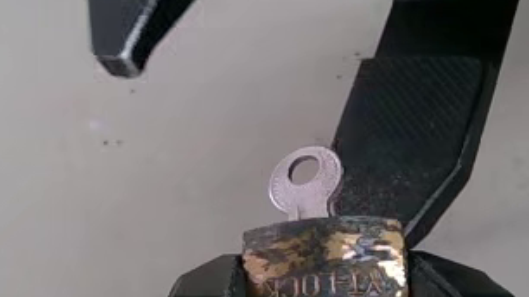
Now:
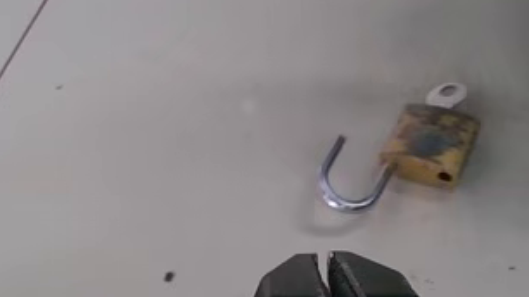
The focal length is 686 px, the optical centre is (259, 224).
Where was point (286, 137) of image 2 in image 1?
out of view
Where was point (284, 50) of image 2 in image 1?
[112, 256]
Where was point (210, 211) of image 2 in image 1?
out of view
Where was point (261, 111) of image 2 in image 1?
out of view
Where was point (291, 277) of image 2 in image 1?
on the gripper
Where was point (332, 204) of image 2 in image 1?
out of view
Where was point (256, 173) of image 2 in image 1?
out of view
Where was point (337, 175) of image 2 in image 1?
out of view
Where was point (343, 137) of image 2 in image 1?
out of view
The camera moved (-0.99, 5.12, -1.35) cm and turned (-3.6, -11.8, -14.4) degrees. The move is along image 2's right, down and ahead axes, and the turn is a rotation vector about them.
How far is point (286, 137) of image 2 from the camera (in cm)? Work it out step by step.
In image 1: out of view, so can't triangulate
Depth ≈ 21.8 cm
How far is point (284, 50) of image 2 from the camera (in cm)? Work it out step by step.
In image 1: (112, 256)
Lens distortion: small
Without the rotation = (112, 256) rotated by (3.6, 11.8, 14.4) degrees = (256, 194)
Parallax in y = 194 − 50 = 144 px
Pixels from centre = 194 − 224 = -30 px
Depth = (focal length × move down − pixels from centre × move ahead) ÷ parallax = (686 × 5.12 − (-30) × (-1.35)) ÷ 144 = (3512.32 − 40.5) ÷ 144 = 3471.82 ÷ 144 = 24.1 cm
